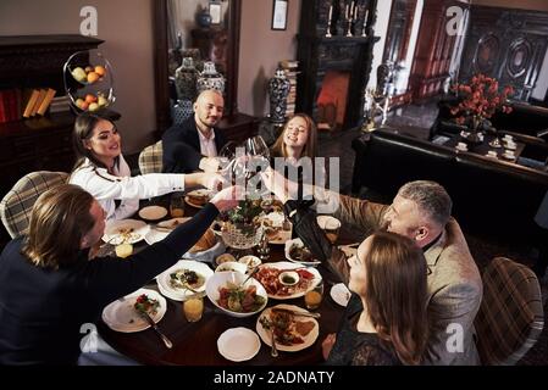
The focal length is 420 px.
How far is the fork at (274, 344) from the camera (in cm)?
137.5
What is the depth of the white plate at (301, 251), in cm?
190.2
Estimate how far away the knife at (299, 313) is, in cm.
154.5
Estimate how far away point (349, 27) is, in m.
5.941
